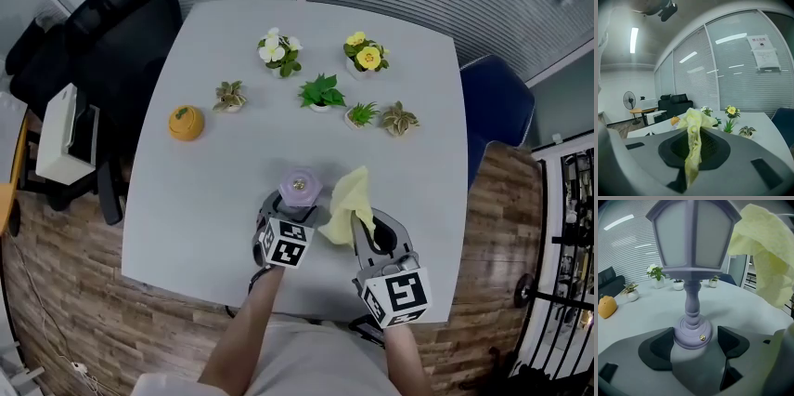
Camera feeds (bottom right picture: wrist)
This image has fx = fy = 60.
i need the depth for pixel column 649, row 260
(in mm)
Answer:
480
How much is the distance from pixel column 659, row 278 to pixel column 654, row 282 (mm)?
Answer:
46
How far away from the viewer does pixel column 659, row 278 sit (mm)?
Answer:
286
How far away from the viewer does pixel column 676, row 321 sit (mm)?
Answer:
128
